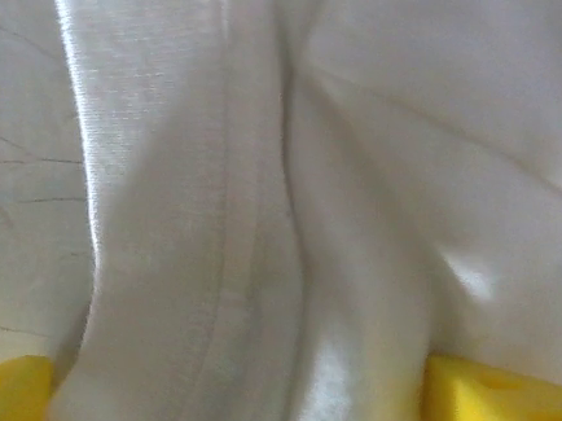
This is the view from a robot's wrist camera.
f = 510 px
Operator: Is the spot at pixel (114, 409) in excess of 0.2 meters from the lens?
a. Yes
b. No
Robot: b. No
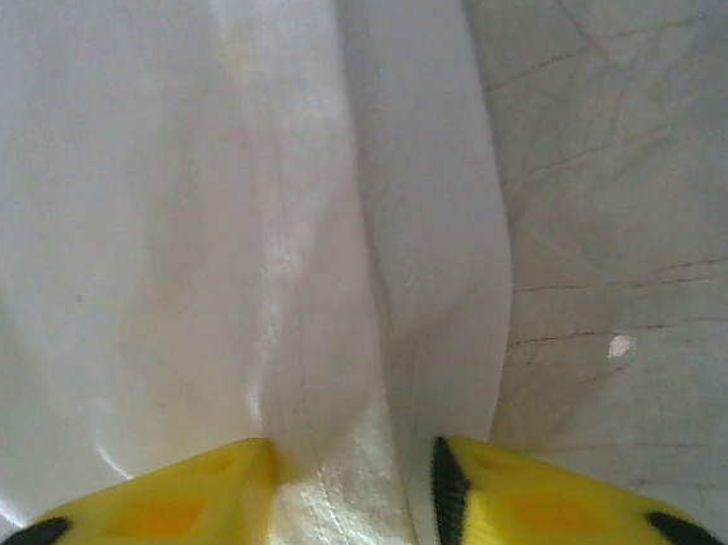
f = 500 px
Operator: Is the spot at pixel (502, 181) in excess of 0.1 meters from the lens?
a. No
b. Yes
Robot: a. No
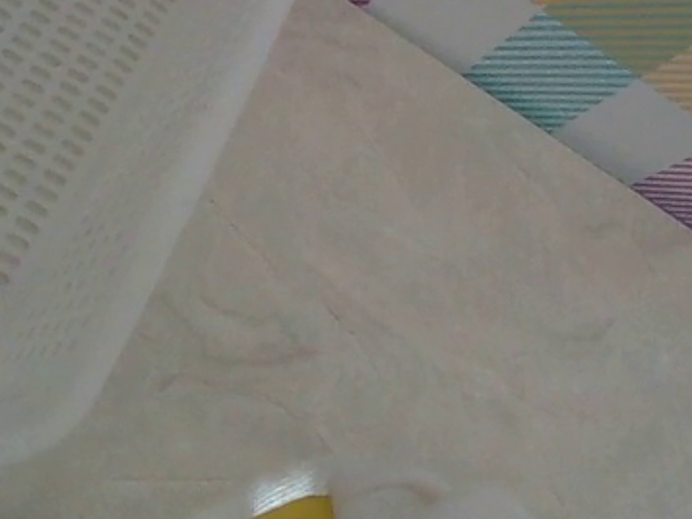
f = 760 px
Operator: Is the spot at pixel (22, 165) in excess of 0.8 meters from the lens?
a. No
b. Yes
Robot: a. No
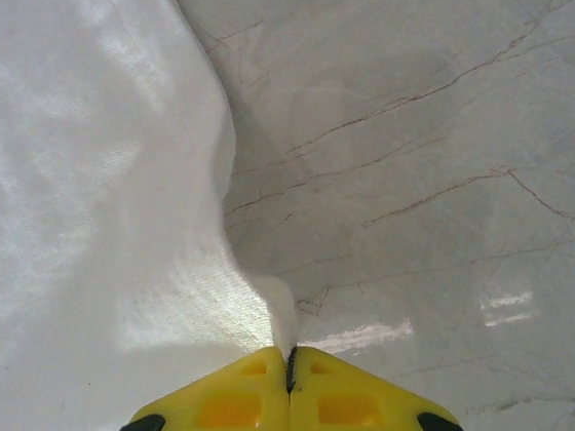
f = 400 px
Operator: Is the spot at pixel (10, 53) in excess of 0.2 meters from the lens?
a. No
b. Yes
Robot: a. No
